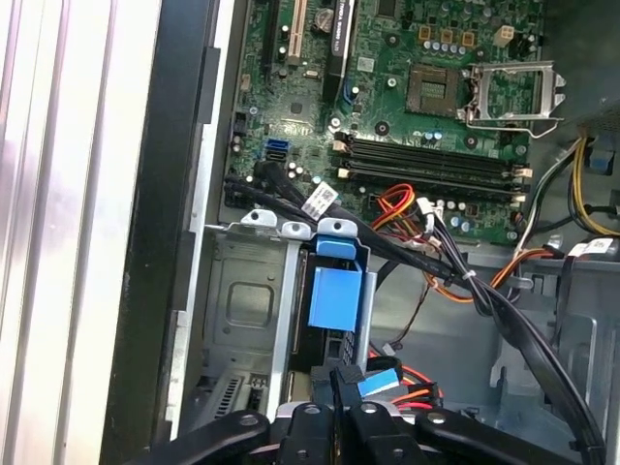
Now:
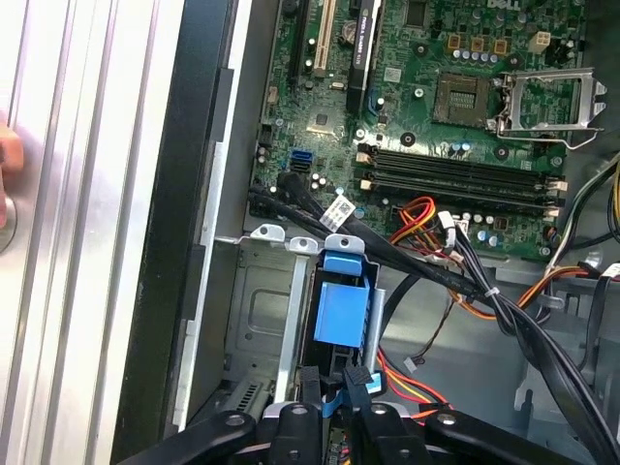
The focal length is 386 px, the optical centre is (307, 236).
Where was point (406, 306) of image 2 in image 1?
[382, 294]
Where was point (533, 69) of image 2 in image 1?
[498, 61]
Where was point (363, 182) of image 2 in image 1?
[341, 171]
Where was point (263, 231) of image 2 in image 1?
[254, 216]
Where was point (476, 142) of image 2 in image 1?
[446, 132]
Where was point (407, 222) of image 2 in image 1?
[386, 209]
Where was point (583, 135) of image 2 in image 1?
[544, 124]
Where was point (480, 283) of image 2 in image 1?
[457, 266]
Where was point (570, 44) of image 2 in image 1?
[531, 38]
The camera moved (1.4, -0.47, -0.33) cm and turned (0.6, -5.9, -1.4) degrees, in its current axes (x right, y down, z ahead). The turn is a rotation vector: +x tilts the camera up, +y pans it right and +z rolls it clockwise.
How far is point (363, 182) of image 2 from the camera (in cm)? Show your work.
Match in image 1: (341, 171)
Lens distortion: small
Without the rotation = (341, 171) rotated by (-0.6, 5.9, 1.4) degrees = (383, 176)
Disparity in x = 383 − 363 = 20 px
Pixels from centre = 383 − 307 = 76 px
Depth = (focal length × move right − pixels from centre × move ahead) ÷ disparity = (386 × 1.4 − 76 × (-0.33)) ÷ 20 = (540.4 − (-25.08)) ÷ 20 = 565.48 ÷ 20 = 28.3 cm
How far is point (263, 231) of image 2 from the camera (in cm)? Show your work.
Match in image 1: (254, 216)
Lens distortion: small
Without the rotation = (254, 216) rotated by (-0.6, 5.9, 1.4) degrees = (295, 219)
Disparity in x = 295 − 263 = 32 px
Pixels from centre = 295 − 307 = -12 px
Depth = (focal length × move right − pixels from centre × move ahead) ÷ disparity = (386 × 1.4 − (-12) × (-0.33)) ÷ 32 = (540.4 − 3.96) ÷ 32 = 536.44 ÷ 32 = 16.8 cm
